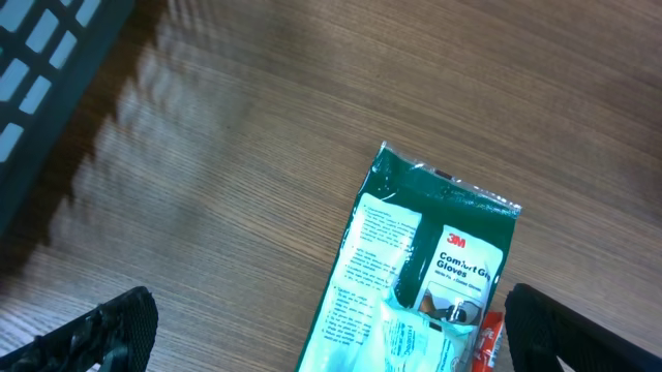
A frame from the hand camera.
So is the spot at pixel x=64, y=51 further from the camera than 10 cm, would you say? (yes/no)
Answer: Yes.
